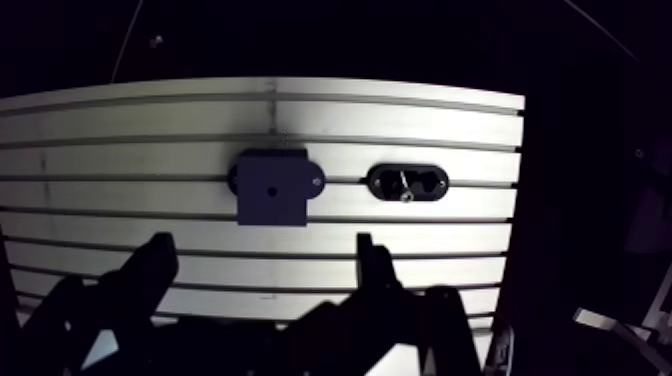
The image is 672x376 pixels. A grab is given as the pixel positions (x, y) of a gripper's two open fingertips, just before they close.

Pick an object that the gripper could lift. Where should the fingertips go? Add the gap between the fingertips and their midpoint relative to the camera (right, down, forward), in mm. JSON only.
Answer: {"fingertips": [[411, 158], [412, 207]], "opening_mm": 60, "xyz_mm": [97, -18, 458]}

